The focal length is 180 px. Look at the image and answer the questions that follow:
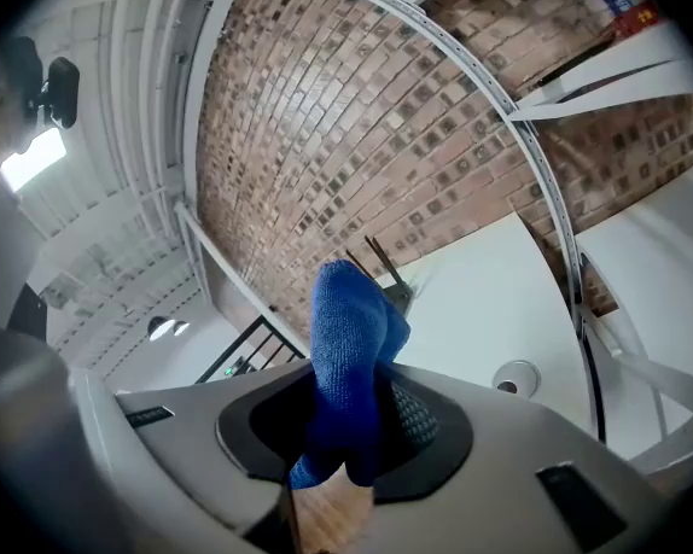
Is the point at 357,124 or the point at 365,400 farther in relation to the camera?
the point at 357,124

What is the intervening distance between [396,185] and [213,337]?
5.514m

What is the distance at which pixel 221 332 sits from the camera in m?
4.311

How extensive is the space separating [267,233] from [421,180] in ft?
3.472

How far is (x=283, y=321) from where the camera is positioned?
2209mm

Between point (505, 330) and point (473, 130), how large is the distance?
0.535 meters

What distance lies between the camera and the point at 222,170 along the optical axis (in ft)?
3.469

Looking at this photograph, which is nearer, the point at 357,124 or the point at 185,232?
the point at 357,124

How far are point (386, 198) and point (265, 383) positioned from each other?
27.46 inches

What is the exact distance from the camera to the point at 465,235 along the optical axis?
22.61 inches

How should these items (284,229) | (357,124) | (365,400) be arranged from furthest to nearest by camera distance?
(284,229) → (357,124) → (365,400)

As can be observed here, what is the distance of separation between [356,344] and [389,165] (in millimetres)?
655

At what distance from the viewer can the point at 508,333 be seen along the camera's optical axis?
234mm

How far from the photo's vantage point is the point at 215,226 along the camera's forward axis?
1665 mm

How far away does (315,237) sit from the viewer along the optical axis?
98.0cm

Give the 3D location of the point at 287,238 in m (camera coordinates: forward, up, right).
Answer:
(1.116, 0.245, -0.375)

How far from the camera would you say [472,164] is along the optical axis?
429mm

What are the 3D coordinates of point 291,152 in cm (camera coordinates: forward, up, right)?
(71.9, 57.3, -25.7)

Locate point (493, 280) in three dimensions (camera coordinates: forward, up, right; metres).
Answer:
(0.341, -0.011, 0.327)

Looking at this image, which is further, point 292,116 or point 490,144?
point 292,116

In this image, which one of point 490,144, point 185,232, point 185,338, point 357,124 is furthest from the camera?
point 185,338

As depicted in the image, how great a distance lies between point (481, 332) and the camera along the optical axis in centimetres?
28.1

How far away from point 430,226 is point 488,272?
1.022 feet
